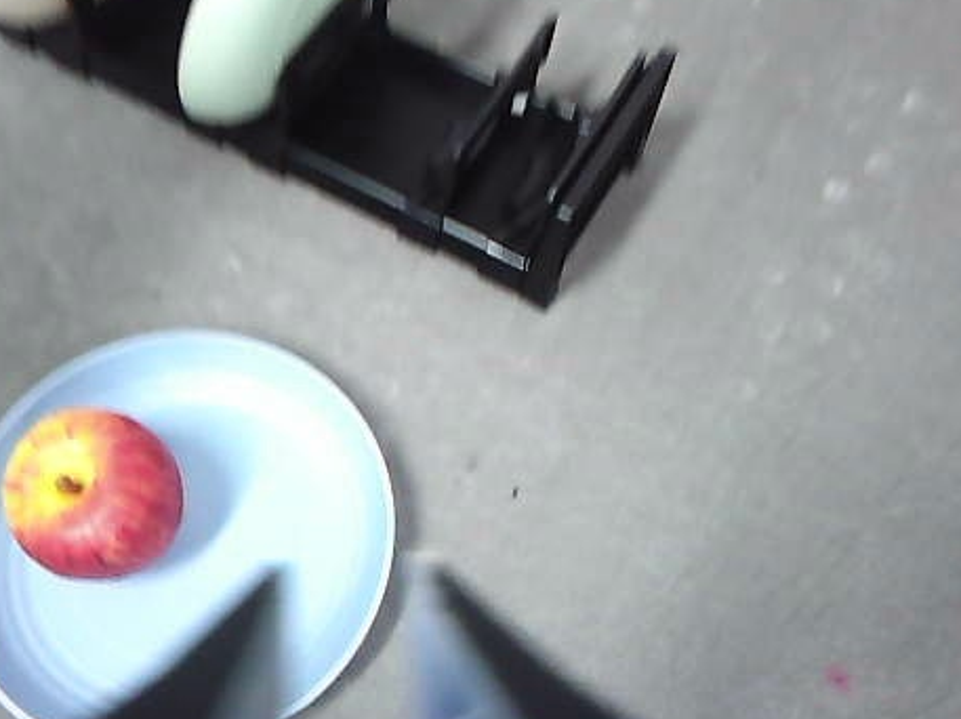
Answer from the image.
1. If the apple is the target, which direction of camera turn would correct the aim, left or right?
Options: left | right
left
2. If the apple were pushed directly away from the centre of the photo, which way would it move in the image, left or right?
Options: left | right
left
3. Ignoring the half of the frame that the light-blue plate located at (x=284, y=469) is in, which half remains to look at, right or left?
Options: right | left
right
